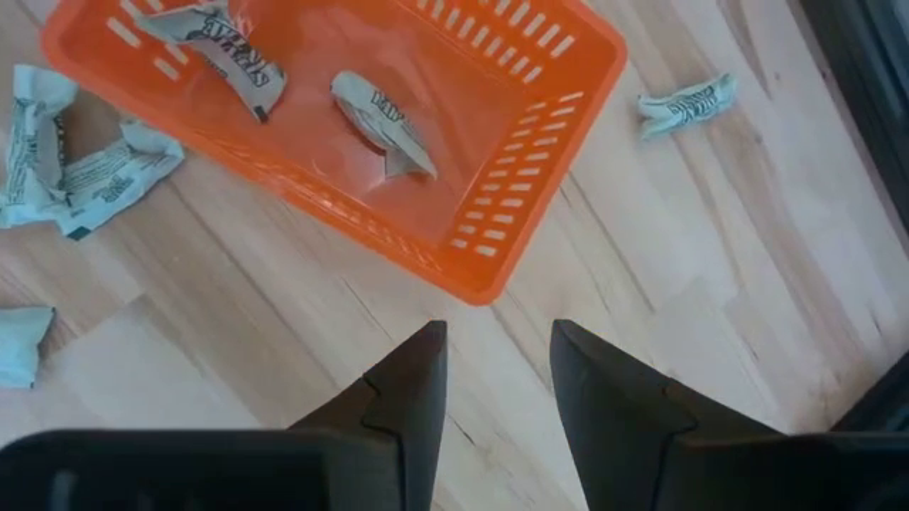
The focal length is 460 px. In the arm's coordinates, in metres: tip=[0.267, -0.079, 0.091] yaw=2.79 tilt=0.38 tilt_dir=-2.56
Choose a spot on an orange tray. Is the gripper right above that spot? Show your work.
Orange tray: pixel (526, 213)
Where the gripper would land: (453, 304)
Offset right in the picture ~ 0.027 m
Offset up in the picture ~ 0.030 m
Picture right, in the arm's axes = (cos(yaw), sin(yaw)) = (cos(2.79), sin(2.79)) = (-0.939, 0.344)
Picture up, in the arm's axes = (-sin(yaw), cos(yaw)) = (-0.344, -0.939)
Move = offset right * picture right + offset up * picture up = 0.027 * (-0.939, 0.344) + 0.030 * (-0.344, -0.939) = (-0.036, -0.019) m
New position = tip + move = (0.267, -0.079) + (-0.036, -0.019) = (0.231, -0.098) m
Length of the move = sqrt((-0.036)**2 + (-0.019)**2) = 0.041 m
Lined up (within 0.02 m)? 0.041 >= 0.02, so no
